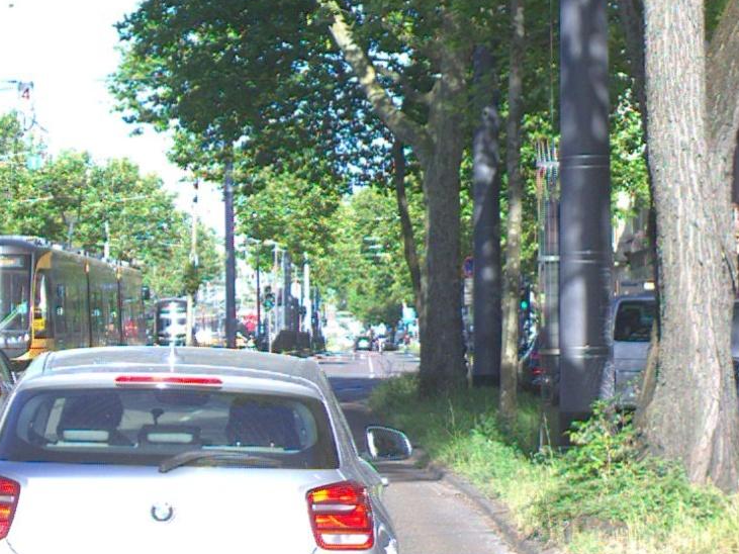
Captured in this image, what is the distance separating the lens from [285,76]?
260 ft

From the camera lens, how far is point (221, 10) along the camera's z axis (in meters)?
74.5

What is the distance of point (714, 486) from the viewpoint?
22.5m

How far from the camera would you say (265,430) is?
1234 centimetres

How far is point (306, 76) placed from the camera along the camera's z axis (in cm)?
7782

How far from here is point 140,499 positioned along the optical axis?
1203 centimetres

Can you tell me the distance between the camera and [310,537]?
12058mm

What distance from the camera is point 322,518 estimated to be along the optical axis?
12.1 metres

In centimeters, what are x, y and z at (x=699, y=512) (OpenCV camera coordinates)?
(210, 148, 2205)

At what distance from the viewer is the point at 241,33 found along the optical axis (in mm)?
77283
